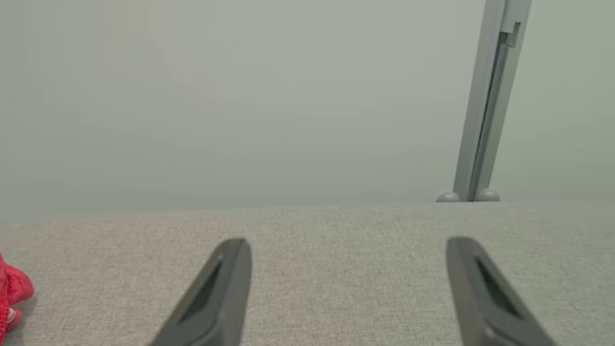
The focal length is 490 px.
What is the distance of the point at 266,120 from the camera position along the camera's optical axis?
2.334ft

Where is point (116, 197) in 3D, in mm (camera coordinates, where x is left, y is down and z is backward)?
(272, 37, -737)

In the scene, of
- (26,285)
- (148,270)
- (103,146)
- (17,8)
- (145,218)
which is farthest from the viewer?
(103,146)

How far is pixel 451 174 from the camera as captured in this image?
0.77 meters

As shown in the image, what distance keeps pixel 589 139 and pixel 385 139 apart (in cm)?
34.3

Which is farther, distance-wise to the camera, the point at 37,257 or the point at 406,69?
the point at 406,69

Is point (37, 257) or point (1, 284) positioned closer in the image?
point (1, 284)

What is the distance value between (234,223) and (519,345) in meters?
0.37

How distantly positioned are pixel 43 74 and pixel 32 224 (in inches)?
12.07

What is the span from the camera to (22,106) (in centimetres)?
67.8

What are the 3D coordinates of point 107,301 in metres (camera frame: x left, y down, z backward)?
(0.126, 0.082, -0.319)

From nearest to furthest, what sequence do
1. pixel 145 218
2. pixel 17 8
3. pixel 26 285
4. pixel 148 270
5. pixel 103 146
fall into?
pixel 26 285 → pixel 148 270 → pixel 145 218 → pixel 17 8 → pixel 103 146

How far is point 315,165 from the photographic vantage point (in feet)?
2.44

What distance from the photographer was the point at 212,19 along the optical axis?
2.156 feet

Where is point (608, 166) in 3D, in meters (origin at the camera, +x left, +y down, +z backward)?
(-0.509, -0.013, -0.787)

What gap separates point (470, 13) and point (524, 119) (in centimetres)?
18.9

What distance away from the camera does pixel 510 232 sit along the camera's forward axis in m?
0.41

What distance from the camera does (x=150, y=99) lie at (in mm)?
688

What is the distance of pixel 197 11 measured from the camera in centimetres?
65.2

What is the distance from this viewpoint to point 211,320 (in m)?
0.08

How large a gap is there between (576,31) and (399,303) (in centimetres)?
58.8

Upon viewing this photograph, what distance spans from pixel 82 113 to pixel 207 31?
19.7 cm

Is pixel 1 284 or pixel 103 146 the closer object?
pixel 1 284
